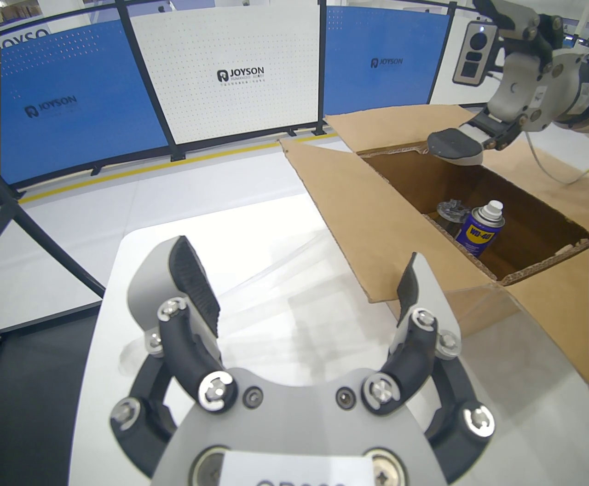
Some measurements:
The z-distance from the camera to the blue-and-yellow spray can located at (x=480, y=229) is 29.7 cm.
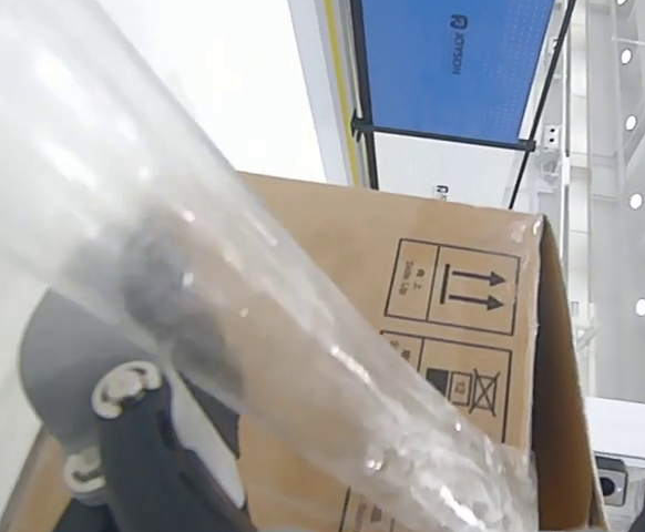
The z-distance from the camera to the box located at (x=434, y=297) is 19.6 cm.
